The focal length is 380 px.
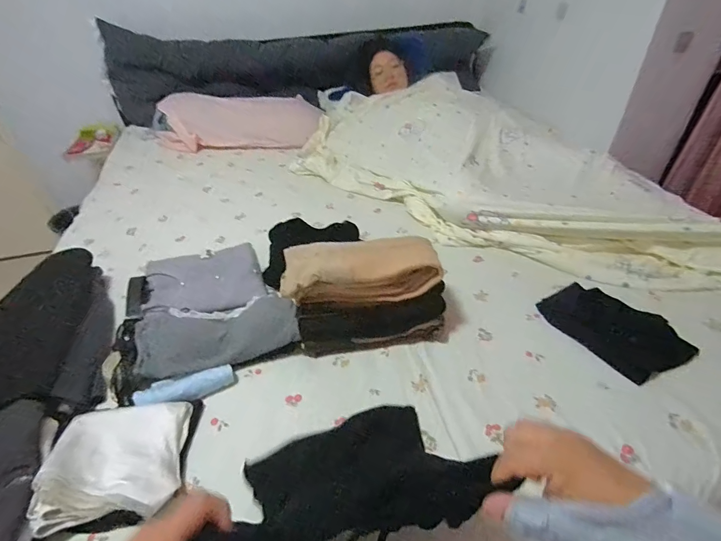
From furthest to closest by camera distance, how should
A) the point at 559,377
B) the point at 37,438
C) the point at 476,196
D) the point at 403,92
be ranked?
the point at 403,92 → the point at 476,196 → the point at 559,377 → the point at 37,438

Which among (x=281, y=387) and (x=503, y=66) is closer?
(x=281, y=387)

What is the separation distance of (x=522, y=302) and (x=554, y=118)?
112.7 cm

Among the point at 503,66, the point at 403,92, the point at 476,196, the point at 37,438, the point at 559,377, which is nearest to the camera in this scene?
the point at 37,438

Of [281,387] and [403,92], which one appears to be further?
[403,92]

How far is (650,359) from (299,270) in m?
0.66

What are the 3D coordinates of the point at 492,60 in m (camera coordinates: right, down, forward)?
(0.651, -1.034, 1.888)

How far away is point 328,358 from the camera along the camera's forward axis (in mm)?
757

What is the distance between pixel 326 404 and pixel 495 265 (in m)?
0.55

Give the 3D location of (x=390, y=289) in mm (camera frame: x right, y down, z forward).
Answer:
(57, 36, 738)

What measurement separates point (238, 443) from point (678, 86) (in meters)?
1.79

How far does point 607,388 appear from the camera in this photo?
0.66 m

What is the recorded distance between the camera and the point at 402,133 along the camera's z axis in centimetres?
139.1

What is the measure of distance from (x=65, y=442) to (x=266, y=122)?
159.9 centimetres

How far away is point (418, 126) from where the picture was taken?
1360 mm

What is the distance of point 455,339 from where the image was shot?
2.596 ft

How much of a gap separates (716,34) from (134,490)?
194.1 cm

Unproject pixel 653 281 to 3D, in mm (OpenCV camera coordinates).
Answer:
(645, 25, 845)

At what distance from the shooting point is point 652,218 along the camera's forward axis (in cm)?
86.5

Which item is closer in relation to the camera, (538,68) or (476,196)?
(476,196)

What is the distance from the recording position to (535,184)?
1.09 metres

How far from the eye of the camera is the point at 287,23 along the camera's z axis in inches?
73.79

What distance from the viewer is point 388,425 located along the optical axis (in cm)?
61.1
